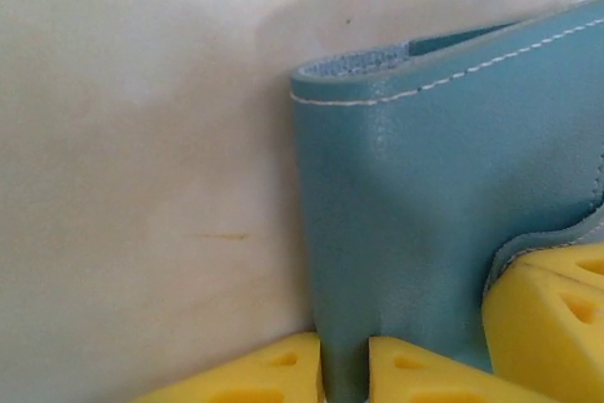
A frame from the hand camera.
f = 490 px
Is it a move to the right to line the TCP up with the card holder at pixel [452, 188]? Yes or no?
Yes.

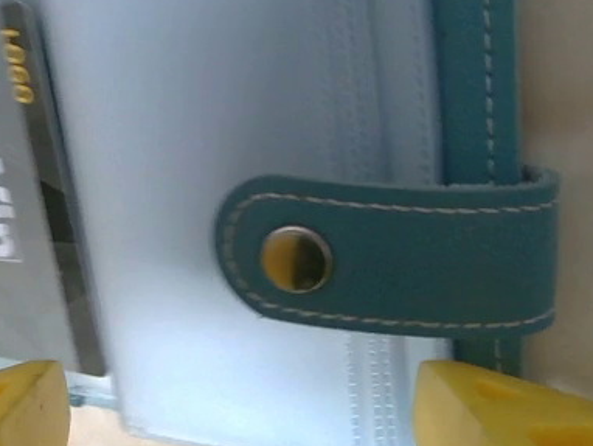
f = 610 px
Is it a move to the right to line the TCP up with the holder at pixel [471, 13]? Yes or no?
Yes.

